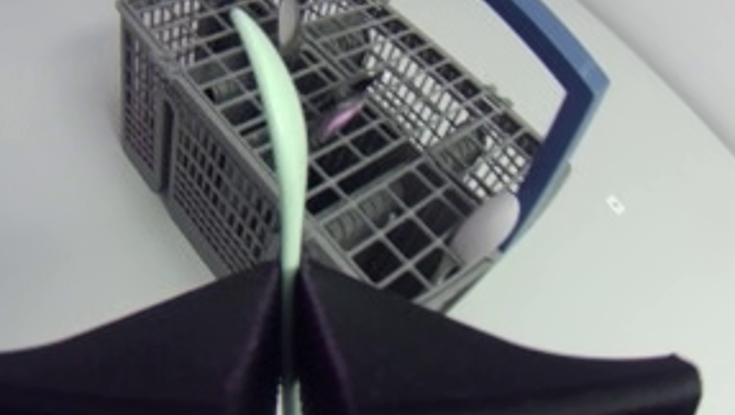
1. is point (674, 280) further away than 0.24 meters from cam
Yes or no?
Yes.
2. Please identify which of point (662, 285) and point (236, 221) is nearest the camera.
Point (236, 221).
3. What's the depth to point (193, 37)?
0.274 meters.
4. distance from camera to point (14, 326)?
0.273 meters.
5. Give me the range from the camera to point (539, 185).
0.222 meters.
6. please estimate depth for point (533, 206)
0.228 meters.
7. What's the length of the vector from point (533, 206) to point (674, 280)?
0.307 meters.
